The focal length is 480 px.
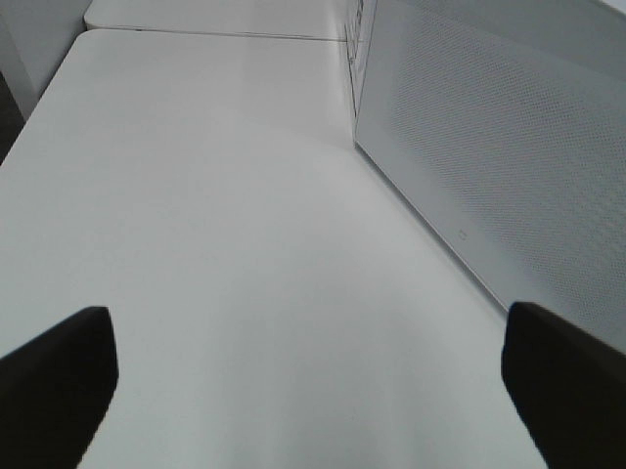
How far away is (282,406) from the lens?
0.36 metres

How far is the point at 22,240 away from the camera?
1.465ft

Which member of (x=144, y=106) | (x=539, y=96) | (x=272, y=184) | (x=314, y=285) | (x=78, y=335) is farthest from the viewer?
(x=144, y=106)

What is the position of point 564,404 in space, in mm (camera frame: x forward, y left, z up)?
(97, -51, -38)

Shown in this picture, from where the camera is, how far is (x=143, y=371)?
1.208 feet

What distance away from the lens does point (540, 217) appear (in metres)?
0.35

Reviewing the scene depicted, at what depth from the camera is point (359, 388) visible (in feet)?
1.21

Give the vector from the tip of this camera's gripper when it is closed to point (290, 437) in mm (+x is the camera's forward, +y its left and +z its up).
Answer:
(221, 14, -126)

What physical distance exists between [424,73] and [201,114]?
0.29 meters

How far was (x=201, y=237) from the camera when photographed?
1.506ft

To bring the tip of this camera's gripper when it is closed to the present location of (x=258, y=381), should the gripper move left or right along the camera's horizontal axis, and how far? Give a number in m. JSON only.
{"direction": "left", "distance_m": 0.040}

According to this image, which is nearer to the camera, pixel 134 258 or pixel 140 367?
pixel 140 367

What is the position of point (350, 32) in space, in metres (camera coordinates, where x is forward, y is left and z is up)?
(0.666, -0.054, 0.248)

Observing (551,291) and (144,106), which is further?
(144,106)

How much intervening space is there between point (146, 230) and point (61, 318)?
10.7cm

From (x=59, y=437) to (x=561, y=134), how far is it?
1.030ft

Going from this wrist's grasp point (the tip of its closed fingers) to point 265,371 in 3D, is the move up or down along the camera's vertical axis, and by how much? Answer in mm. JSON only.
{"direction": "down", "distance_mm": 91}

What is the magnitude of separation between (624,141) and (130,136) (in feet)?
1.56

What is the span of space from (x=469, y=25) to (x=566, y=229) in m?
0.16

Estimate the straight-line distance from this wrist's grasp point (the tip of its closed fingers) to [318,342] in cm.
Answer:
28.1

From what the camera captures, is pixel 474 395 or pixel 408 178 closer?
pixel 474 395

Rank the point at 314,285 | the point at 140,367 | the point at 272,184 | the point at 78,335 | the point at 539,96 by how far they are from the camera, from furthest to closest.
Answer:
the point at 272,184 → the point at 314,285 → the point at 140,367 → the point at 539,96 → the point at 78,335

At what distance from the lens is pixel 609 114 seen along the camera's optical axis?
278 millimetres

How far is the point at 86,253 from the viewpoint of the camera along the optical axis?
17.32 inches

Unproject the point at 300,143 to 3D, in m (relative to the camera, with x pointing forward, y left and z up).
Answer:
(0.561, 0.012, 0.082)

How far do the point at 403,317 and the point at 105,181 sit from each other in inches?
12.97

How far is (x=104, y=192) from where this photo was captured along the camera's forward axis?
0.49 meters
